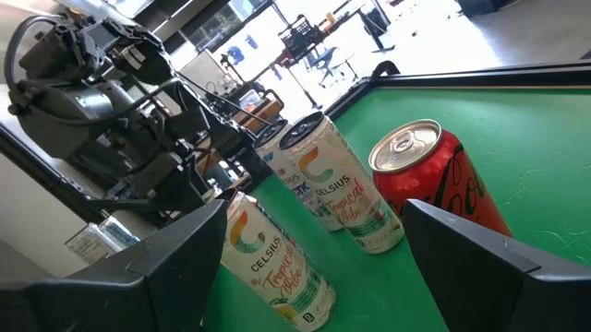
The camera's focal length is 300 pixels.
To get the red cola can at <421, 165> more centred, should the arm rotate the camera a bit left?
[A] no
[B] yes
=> [A]
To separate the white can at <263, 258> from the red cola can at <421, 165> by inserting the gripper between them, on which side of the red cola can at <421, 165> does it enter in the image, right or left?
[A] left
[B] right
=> [A]
